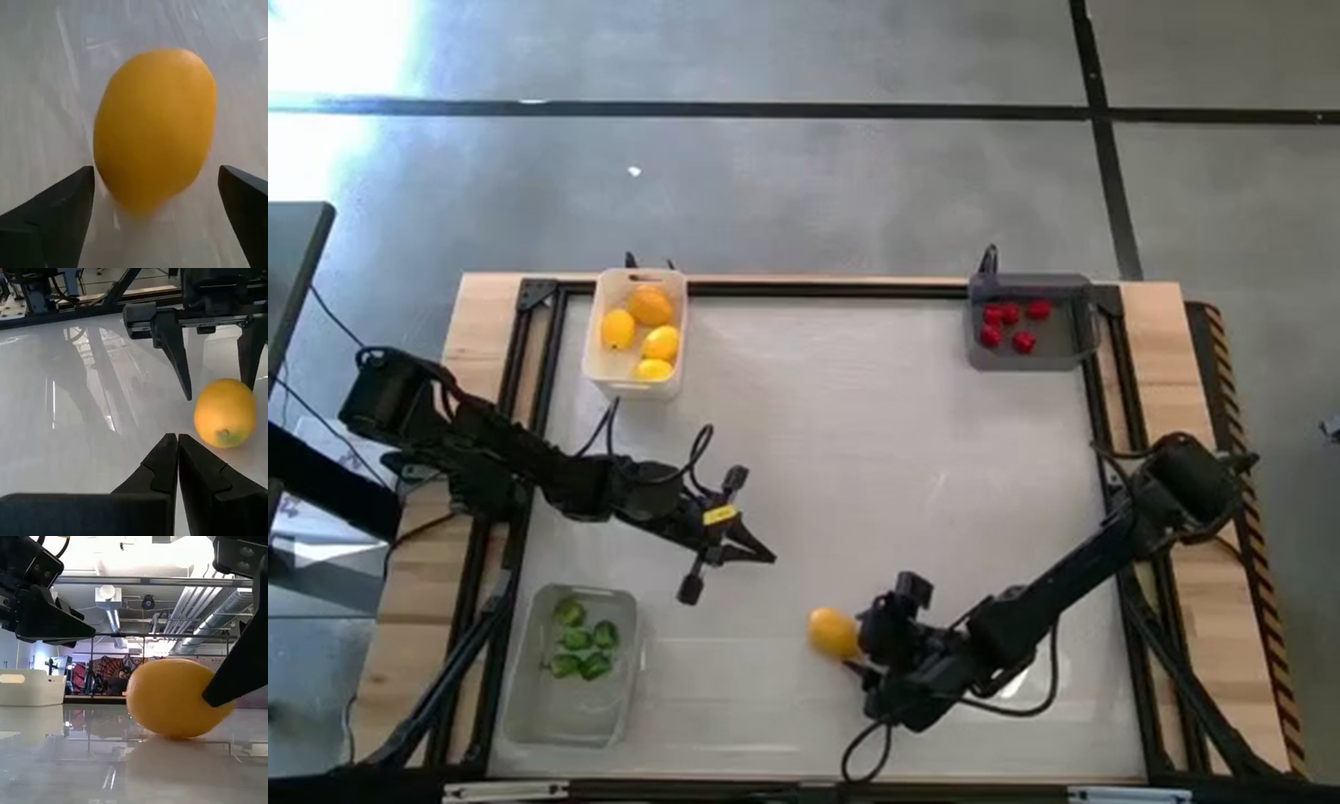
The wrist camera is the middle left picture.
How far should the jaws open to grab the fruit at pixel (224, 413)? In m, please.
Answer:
I'd put it at 0.053 m.
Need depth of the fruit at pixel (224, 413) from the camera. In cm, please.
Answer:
Estimated at 19.8 cm.
